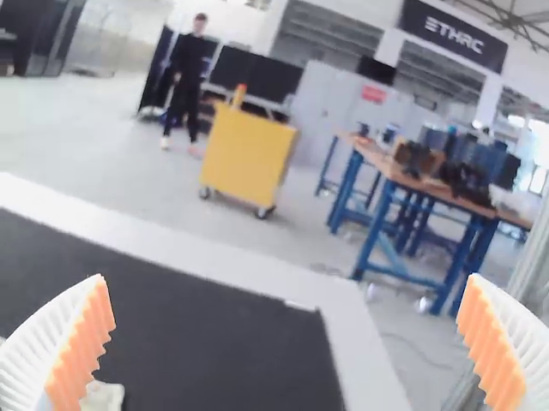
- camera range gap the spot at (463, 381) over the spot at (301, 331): 0.18 m.
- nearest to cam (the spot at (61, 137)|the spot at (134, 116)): The spot at (61, 137).
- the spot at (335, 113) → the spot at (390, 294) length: 4.70 m.
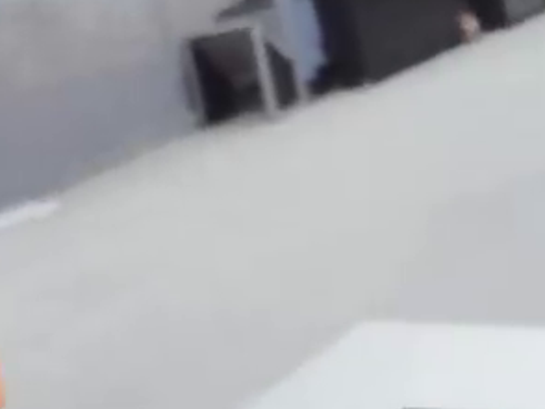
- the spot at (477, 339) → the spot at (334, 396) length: 0.21 m.
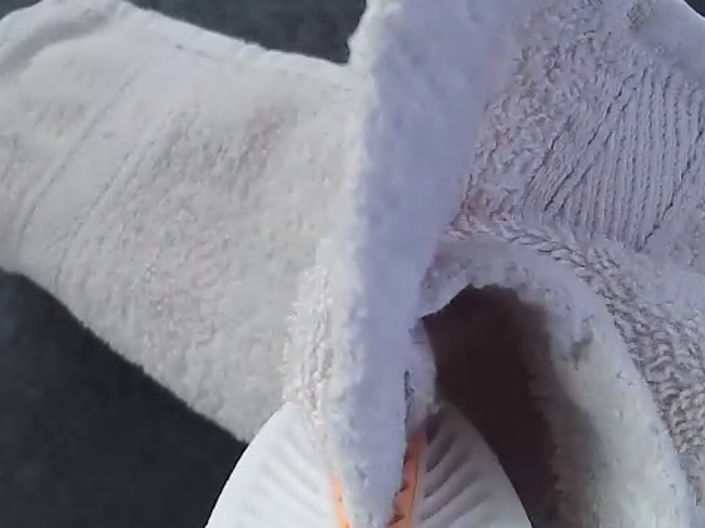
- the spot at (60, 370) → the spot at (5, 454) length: 0.04 m.
